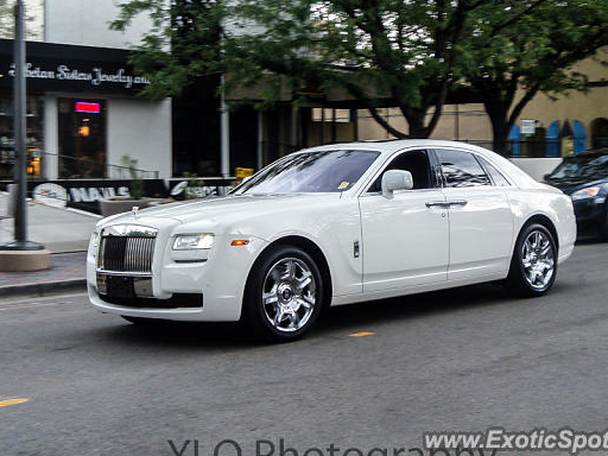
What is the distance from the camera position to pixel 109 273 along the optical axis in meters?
6.91

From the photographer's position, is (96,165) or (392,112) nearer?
(96,165)

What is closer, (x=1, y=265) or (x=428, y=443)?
(x=428, y=443)

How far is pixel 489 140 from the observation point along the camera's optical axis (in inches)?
1346

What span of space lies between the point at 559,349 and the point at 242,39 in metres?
12.1

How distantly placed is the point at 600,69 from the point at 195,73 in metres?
18.1

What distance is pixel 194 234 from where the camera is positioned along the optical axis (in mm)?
6502

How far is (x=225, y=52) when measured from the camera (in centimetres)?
1771

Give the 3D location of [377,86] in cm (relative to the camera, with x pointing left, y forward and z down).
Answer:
(-142, 1662, -276)

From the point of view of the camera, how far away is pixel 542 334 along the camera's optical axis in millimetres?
7124

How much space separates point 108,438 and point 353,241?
3.23m

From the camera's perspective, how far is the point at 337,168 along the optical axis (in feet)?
25.7

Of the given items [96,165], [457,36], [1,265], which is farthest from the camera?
[96,165]

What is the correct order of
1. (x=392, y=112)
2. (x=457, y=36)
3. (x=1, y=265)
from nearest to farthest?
(x=1, y=265) < (x=457, y=36) < (x=392, y=112)

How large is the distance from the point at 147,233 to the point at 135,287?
1.43 ft

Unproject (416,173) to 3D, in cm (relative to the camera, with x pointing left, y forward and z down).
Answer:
(-106, 807, -51)

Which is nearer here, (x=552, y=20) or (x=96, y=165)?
(x=552, y=20)

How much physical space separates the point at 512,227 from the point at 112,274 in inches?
161

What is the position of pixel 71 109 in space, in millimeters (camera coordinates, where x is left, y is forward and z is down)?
(6589, 24553, -3356)

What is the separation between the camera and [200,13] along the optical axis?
61.0 feet

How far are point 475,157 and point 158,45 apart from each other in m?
11.3

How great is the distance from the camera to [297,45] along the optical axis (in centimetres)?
1659

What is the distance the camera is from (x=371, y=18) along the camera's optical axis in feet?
52.6
